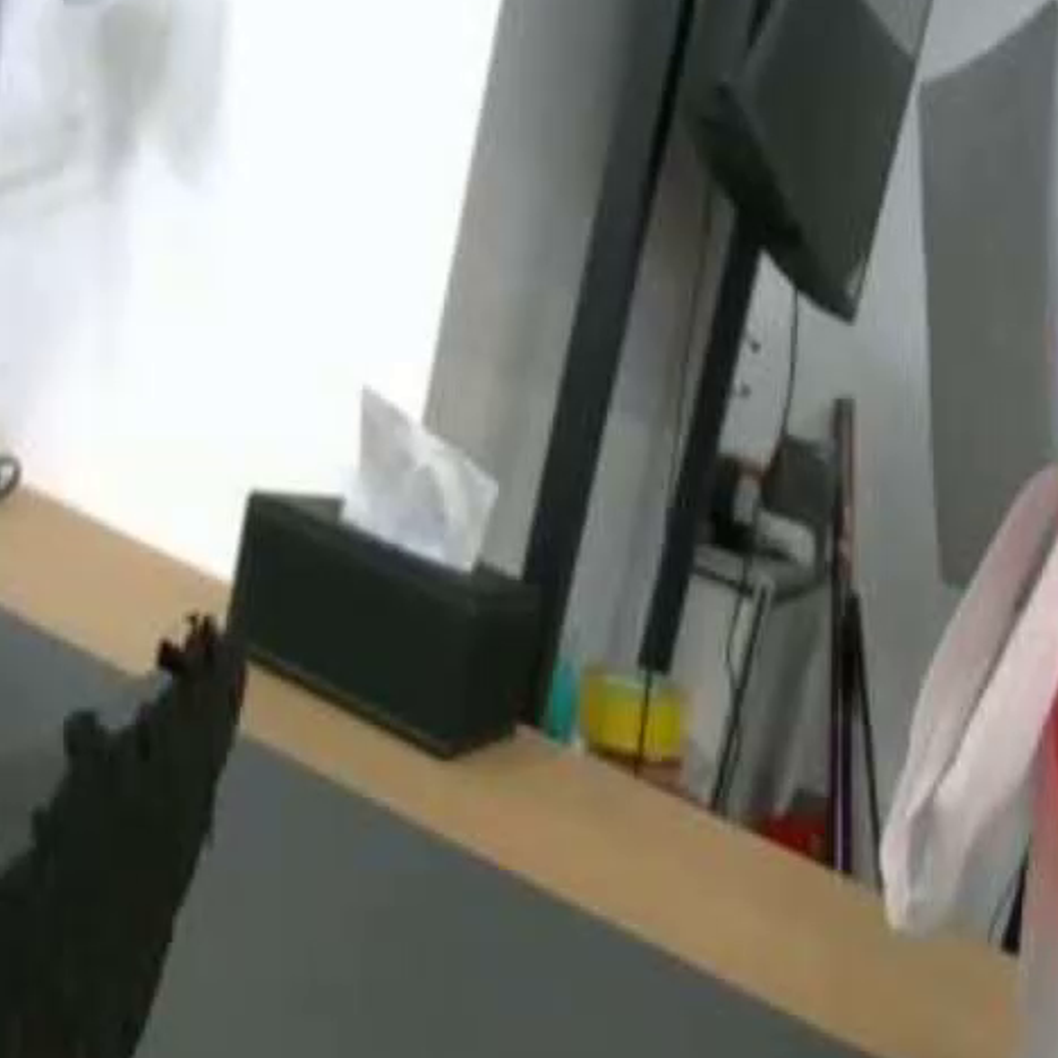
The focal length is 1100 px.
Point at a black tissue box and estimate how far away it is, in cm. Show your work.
Position in the image: (399, 640)
Opposite edges: (238, 563), (529, 689)
Size in the image = sqrt((529 - 238)**2 + (689 - 563)**2) = 317 px
Physical size ~ 23.5 cm
Depth = focal length * physical size / size in the image = 1100 * 23.5 / 317 = 81.5 cm
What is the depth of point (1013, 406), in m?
1.750
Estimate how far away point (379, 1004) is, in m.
0.474
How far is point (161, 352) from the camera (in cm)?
104.1
